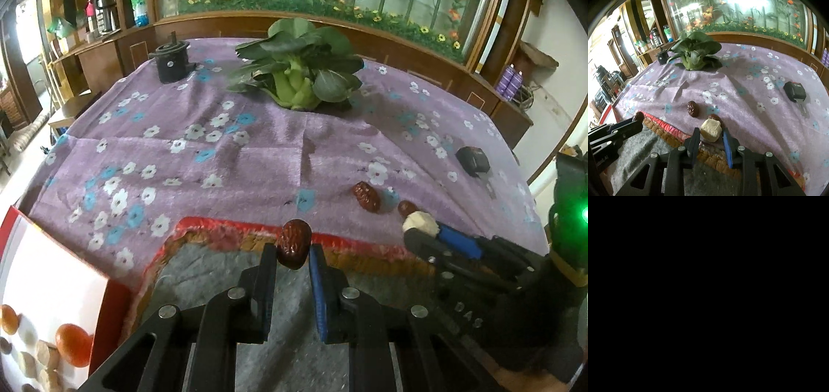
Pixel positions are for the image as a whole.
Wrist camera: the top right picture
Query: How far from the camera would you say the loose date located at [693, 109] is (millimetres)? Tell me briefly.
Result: Looking through the camera, the loose date located at [693, 109] is about 153 millimetres away.
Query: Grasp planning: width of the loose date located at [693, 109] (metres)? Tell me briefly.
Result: For the loose date located at [693, 109], the width is 0.021 metres.
